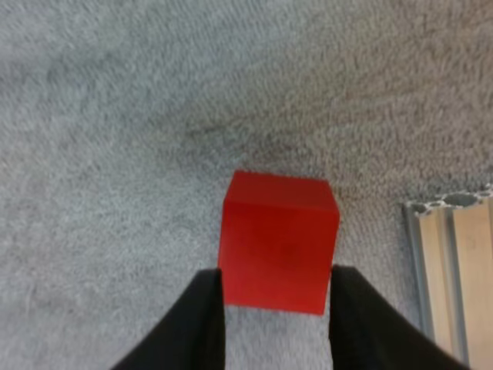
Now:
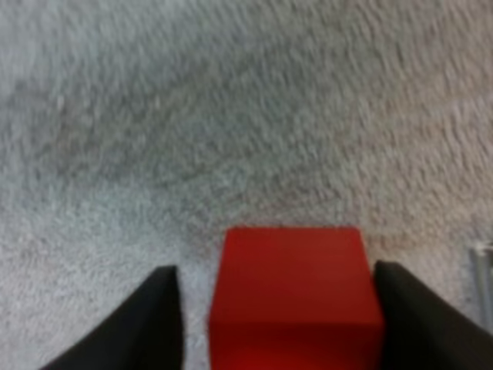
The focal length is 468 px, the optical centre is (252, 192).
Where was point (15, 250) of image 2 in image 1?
[75, 173]
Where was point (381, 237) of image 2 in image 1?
[339, 188]
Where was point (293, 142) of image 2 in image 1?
[283, 112]
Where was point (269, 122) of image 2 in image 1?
[268, 97]
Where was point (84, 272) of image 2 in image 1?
[122, 195]
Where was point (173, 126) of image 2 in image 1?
[204, 92]
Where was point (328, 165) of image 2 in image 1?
[305, 130]
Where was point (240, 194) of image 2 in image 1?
[243, 145]
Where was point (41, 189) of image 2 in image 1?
[106, 127]
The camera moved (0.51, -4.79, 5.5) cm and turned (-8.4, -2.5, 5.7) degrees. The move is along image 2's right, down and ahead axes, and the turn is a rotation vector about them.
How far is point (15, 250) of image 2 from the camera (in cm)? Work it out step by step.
In image 1: (75, 173)
Lens distortion: small
Corrected for the turn = (75, 173) rotated by (8.4, 2.5, -5.7) degrees = (91, 121)
Shift in y = 121 - 250 = -129 px
Pixels from centre = 121 - 192 = -71 px
Depth = (focal length × move down - pixels from centre × move ahead) / shift = (468 × (-4.79) - (-71) × 5.5) / (-129) = (-2241.72 - (-390.5)) / (-129) = -1851.22 / (-129) = 14.4 cm
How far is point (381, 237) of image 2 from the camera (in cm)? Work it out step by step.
In image 1: (339, 188)
Lens distortion: small
Corrected for the turn = (339, 188) rotated by (8.4, 2.5, -5.7) degrees = (357, 109)
Shift in y = 109 - 237 = -128 px
Pixels from centre = 109 - 192 = -83 px
Depth = (focal length × move down - pixels from centre × move ahead) / shift = (468 × (-4.79) - (-83) × 5.5) / (-128) = (-2241.72 - (-456.5)) / (-128) = -1785.22 / (-128) = 13.9 cm
